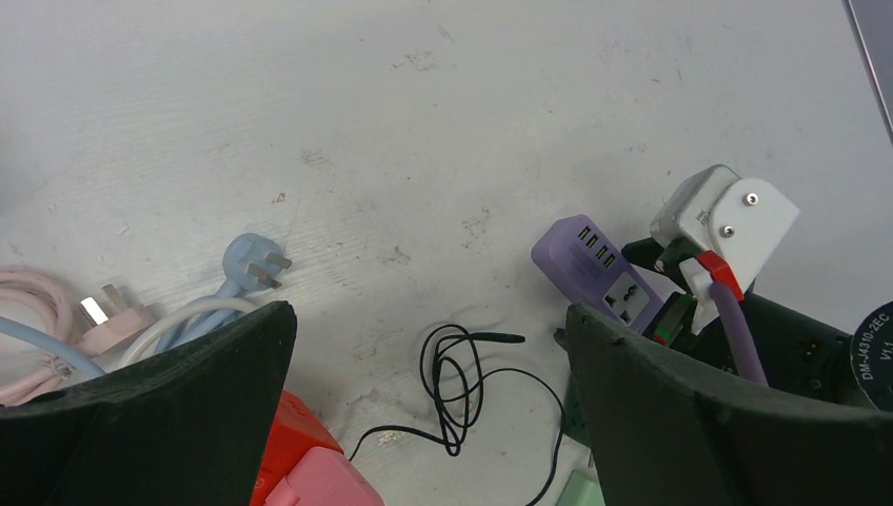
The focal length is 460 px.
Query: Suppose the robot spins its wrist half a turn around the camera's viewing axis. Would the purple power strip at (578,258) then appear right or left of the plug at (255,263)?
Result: left
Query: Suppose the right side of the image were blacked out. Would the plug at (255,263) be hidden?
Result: no
